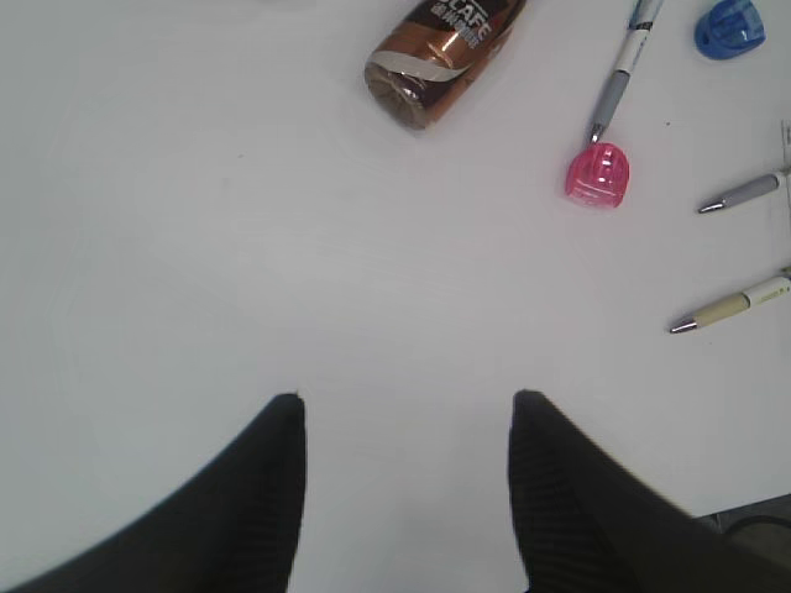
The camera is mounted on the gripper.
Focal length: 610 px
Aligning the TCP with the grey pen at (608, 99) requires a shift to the right.
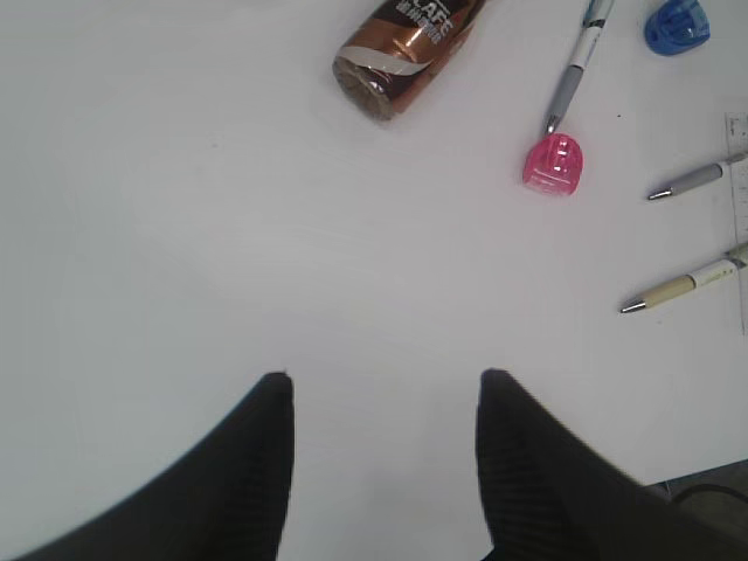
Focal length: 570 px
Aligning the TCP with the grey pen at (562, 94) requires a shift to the right.
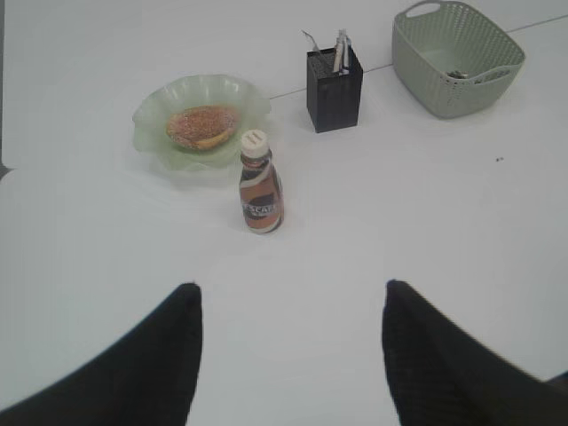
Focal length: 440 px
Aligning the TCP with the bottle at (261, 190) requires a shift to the left.
